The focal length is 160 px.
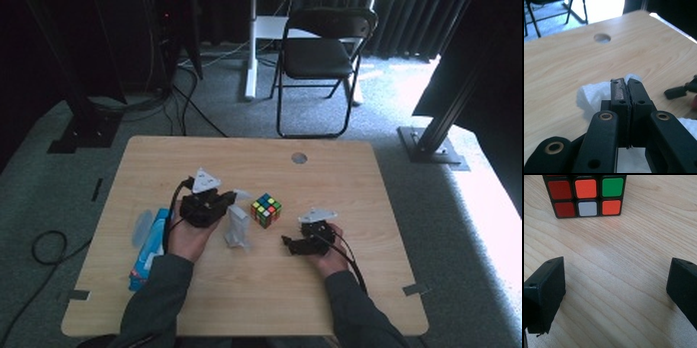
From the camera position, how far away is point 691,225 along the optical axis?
13.5cm

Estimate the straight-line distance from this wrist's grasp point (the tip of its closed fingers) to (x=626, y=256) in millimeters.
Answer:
15

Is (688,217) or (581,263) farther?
(688,217)

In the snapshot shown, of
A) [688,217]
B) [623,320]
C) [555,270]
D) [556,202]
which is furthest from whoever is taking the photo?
[688,217]

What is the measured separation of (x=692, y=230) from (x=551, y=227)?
0.382ft

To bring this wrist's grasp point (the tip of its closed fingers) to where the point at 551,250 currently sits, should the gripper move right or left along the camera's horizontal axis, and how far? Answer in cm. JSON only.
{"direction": "left", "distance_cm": 4.6}

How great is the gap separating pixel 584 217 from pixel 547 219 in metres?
0.032

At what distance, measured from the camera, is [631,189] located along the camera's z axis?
15.5 centimetres

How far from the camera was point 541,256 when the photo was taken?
0.371 ft

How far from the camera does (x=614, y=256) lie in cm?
11.7

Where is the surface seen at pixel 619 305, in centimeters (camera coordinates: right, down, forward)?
(0.6, 2.8, 9.9)

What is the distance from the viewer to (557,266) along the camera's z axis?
7.6 centimetres

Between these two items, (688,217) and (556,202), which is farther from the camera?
(688,217)

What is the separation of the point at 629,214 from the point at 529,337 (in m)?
0.117

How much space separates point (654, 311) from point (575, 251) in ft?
0.223

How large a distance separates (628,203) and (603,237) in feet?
0.149

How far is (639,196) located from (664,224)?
0.130 feet

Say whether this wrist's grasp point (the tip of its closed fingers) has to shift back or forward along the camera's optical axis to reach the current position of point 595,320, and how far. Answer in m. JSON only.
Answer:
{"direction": "back", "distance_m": 0.019}

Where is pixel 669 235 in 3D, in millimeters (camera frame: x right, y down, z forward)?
(47, -21, 129)

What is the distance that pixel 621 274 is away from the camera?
0.360ft

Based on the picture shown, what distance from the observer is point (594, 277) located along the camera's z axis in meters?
0.108

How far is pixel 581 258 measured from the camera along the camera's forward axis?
4.50 inches

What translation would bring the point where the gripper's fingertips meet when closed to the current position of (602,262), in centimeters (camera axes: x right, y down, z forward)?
(-0.8, -0.6, 0.1)

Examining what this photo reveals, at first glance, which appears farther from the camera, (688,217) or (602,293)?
(688,217)

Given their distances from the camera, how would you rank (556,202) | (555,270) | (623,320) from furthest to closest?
(556,202), (623,320), (555,270)

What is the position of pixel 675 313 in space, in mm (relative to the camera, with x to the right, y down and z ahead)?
(40, 32, 99)

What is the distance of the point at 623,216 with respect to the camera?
0.136 m
